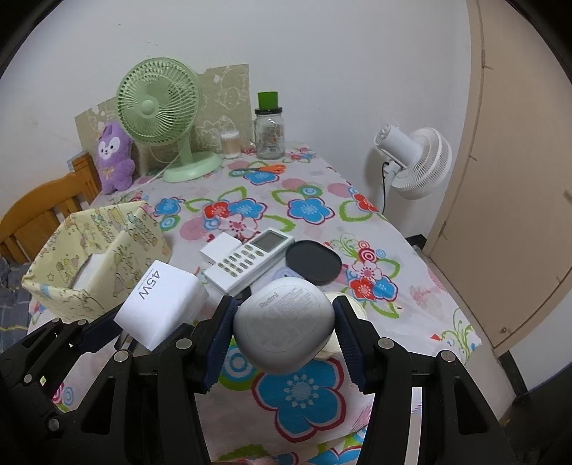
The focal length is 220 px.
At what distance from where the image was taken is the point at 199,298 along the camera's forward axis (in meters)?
0.133

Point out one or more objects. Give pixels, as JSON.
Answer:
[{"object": "door", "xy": [508, 179]}]

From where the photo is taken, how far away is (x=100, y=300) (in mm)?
148

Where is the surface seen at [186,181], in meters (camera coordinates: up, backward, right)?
(0.159, -0.496, -0.244)

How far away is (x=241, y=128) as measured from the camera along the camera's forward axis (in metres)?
0.607

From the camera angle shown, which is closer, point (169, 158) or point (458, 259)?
point (169, 158)

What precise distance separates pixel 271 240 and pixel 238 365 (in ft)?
0.534

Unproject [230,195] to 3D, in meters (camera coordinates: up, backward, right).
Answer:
(0.099, -0.423, -0.107)

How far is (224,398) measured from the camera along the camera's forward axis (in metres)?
0.162

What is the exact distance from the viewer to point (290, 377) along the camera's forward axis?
179 millimetres

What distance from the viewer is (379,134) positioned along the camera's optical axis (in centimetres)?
63.5

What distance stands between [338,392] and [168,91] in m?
0.544

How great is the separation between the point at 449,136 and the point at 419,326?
1.087m

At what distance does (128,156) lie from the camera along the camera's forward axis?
48.3cm

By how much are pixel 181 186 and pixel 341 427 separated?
0.535 meters

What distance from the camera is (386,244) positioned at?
0.307m

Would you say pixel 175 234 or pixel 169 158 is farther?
pixel 169 158

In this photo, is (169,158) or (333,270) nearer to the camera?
(333,270)
